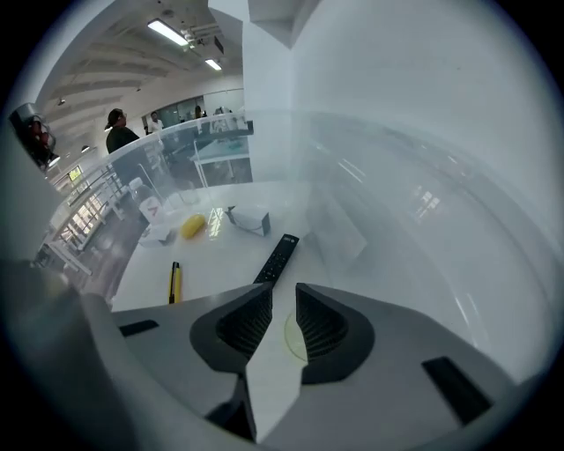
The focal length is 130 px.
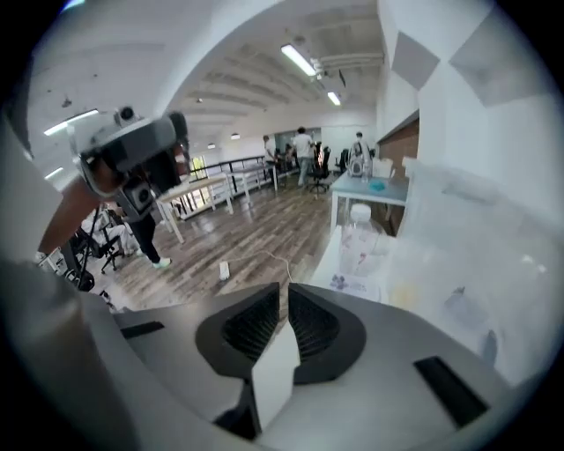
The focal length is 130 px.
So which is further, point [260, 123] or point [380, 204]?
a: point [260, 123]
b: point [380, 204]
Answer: a
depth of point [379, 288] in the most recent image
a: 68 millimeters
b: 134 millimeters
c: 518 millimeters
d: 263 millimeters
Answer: d
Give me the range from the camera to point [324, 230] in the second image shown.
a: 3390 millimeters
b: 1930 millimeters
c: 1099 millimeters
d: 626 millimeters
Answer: b
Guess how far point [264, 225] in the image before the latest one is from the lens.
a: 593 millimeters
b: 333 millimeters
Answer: b
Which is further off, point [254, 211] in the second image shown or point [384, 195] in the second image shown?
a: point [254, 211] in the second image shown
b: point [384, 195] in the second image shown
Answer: a
